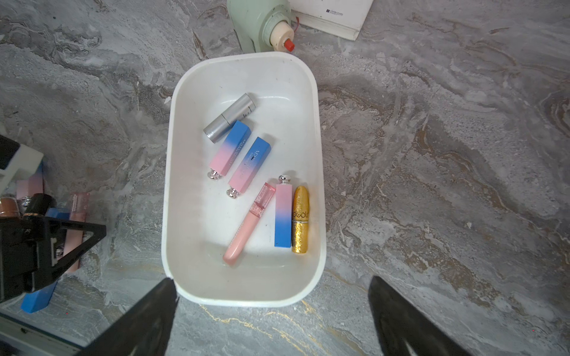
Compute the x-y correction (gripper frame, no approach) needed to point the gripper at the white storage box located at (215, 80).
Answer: left: 0.078 m / up: 0.076 m
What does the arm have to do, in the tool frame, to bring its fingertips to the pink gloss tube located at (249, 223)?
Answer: left: 0.033 m / down: 0.072 m / forward: 0.135 m
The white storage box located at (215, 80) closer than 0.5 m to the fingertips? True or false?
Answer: true
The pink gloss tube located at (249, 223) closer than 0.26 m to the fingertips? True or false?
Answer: true
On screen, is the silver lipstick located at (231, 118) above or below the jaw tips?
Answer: above
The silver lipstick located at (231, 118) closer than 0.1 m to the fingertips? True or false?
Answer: false
